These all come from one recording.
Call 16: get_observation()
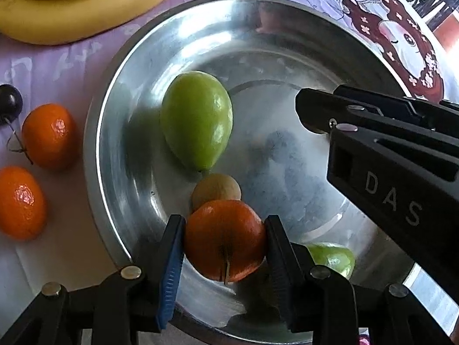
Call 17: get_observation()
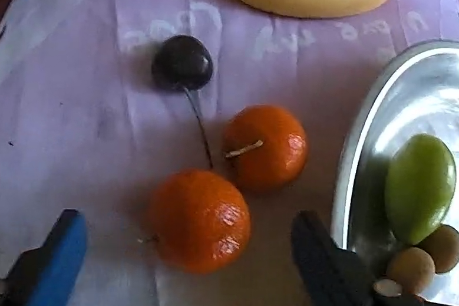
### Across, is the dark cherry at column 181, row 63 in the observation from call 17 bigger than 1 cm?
yes

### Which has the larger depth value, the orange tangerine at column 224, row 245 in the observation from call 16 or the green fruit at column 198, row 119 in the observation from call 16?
It's the green fruit.

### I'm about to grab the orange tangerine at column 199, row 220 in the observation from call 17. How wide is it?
Looks like 3.7 cm.

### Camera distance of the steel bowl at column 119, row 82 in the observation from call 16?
Roughly 13.4 cm from the viewpoint.

